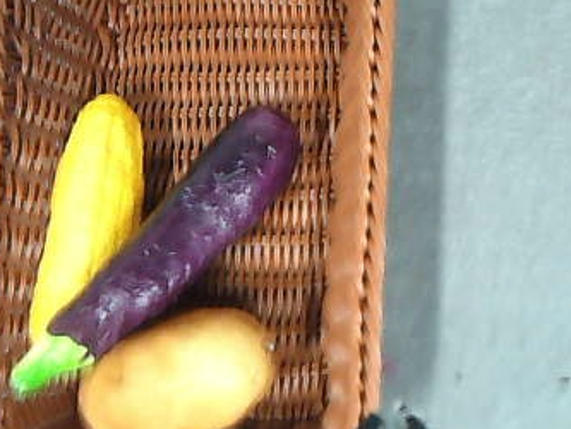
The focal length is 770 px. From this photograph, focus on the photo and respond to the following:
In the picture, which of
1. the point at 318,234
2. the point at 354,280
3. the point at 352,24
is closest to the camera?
the point at 354,280

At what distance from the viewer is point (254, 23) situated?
0.421 m

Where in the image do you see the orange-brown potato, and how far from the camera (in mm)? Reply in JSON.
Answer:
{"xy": [175, 380], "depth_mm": 333}

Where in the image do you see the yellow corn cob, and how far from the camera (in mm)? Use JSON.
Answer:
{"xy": [88, 208], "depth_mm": 376}

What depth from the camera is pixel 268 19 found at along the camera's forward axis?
420mm

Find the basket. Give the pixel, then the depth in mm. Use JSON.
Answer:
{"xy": [354, 215], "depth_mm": 343}

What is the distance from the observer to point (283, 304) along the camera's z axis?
0.400 meters

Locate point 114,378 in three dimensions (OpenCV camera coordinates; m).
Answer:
(-0.073, 0.071, 0.342)

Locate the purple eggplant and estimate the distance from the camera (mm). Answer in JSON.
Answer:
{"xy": [182, 235], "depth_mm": 355}

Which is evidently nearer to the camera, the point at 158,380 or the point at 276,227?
the point at 158,380

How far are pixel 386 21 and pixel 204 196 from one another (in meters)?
0.112

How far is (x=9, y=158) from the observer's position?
0.383 metres

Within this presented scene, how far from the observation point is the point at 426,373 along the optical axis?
1.253 ft

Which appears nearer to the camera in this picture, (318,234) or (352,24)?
(352,24)

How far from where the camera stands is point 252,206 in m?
0.361

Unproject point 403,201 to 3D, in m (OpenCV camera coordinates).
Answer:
(0.061, -0.007, 0.399)

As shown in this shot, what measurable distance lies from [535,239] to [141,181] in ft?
0.649

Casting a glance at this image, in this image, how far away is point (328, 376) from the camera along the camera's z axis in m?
0.370

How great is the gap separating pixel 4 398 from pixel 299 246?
6.01 inches

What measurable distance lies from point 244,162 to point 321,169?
0.193 feet

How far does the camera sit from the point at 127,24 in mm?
434
